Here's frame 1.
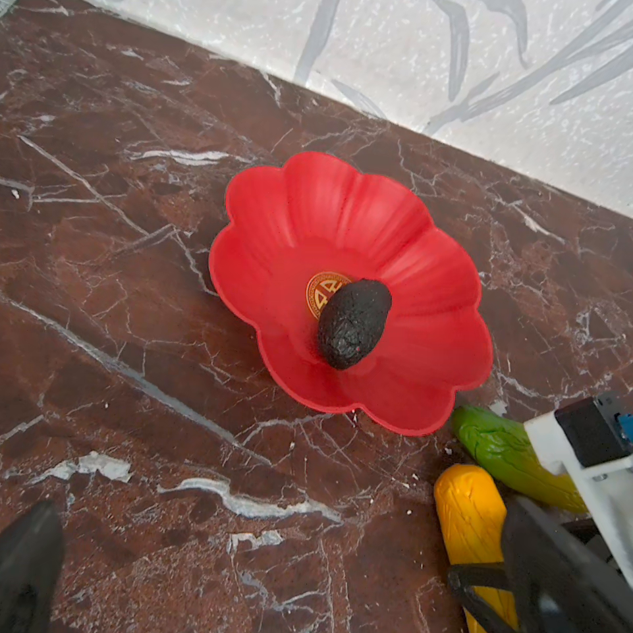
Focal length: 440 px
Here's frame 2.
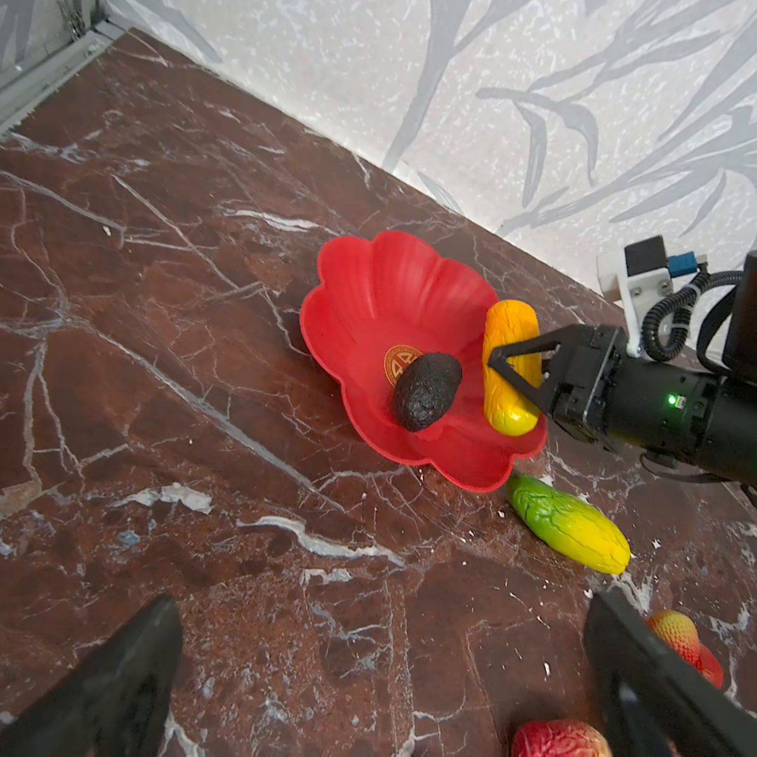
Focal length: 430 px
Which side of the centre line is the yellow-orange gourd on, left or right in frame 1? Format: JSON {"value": "right"}
